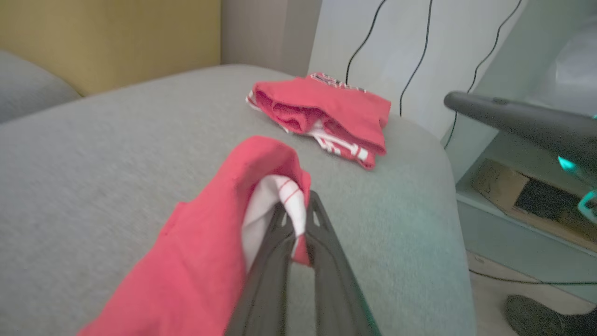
range delta point (x=162, y=23) minus point (x=166, y=210)	25.3 cm.
viewer distance to point (x=86, y=192)	16.6 cm.
nearer of point (x=129, y=116) and point (x=552, y=212)	Point (x=129, y=116).
